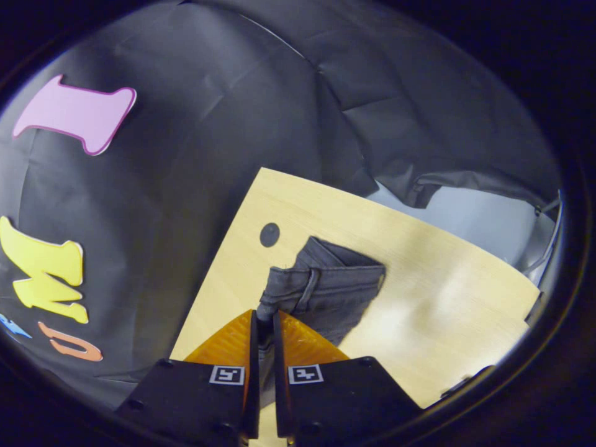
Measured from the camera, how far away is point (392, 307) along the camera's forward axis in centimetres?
22.5

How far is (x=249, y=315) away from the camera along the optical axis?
118mm

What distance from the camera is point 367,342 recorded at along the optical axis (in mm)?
224

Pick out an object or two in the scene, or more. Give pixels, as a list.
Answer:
- table [423,310]

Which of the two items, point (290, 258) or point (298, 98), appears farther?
point (298, 98)

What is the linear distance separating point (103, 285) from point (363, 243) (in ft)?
1.948

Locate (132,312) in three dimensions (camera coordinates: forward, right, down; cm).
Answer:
(36.9, -46.5, 29.8)

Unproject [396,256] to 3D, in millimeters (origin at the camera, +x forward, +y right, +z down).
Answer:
(248, 137, 49)

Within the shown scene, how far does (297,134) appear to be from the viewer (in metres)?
0.514

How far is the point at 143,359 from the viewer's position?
415 millimetres

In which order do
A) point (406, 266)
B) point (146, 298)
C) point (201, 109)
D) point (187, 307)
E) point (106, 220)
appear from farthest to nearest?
point (187, 307), point (146, 298), point (201, 109), point (106, 220), point (406, 266)

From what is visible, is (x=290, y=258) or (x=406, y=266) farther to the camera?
(x=290, y=258)

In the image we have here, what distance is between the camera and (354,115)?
1.991 feet

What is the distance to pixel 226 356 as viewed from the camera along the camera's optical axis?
0.068m

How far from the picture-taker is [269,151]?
502mm

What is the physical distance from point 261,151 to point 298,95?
22.2cm

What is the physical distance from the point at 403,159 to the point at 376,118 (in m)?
0.278

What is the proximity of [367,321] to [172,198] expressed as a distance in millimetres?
468
